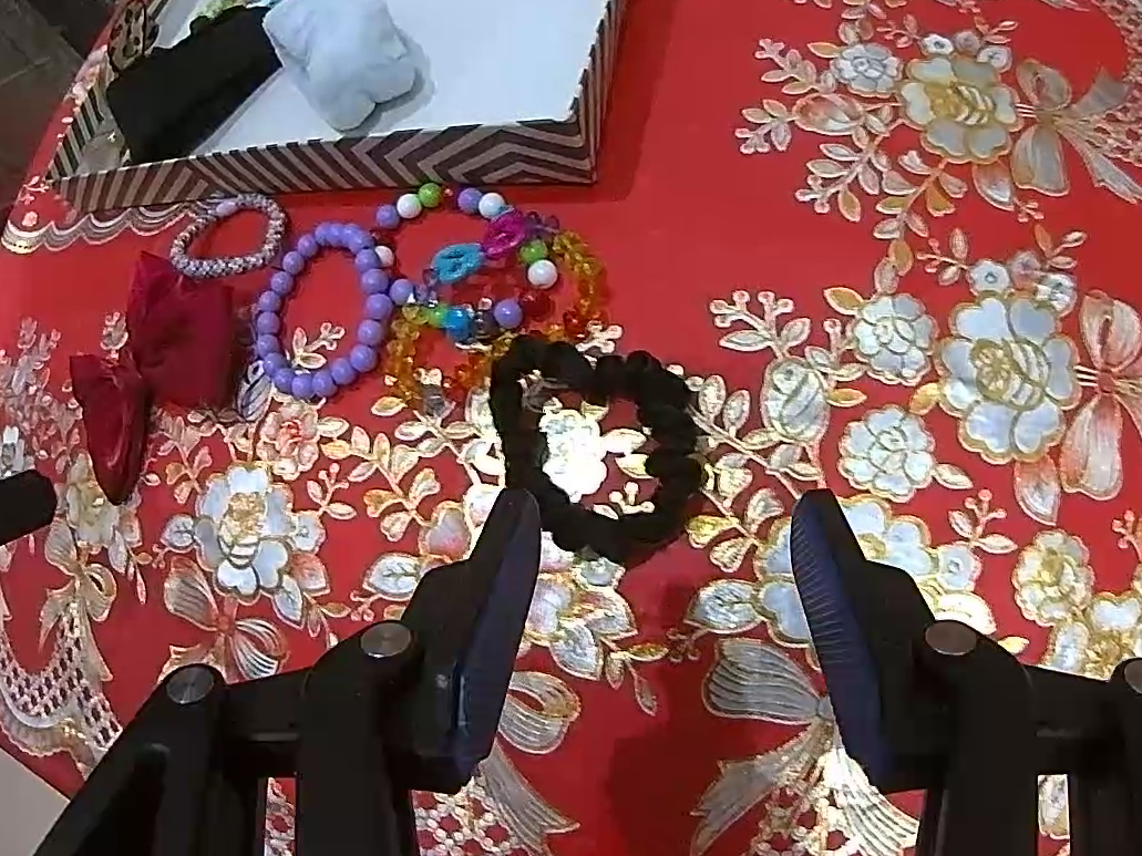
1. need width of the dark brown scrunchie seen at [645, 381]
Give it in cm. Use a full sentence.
The physical width of the dark brown scrunchie seen at [645, 381] comes out to 6.0 centimetres.
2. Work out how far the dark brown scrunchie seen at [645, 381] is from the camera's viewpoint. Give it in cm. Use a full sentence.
Looking through the camera, the dark brown scrunchie seen at [645, 381] is about 19.9 centimetres away.
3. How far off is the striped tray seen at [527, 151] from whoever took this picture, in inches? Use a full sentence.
The distance from the camera to the striped tray seen at [527, 151] is 8.5 inches.
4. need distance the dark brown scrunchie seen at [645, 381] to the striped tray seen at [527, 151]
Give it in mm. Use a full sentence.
The dark brown scrunchie seen at [645, 381] and the striped tray seen at [527, 151] sit about 85 millimetres from each other.
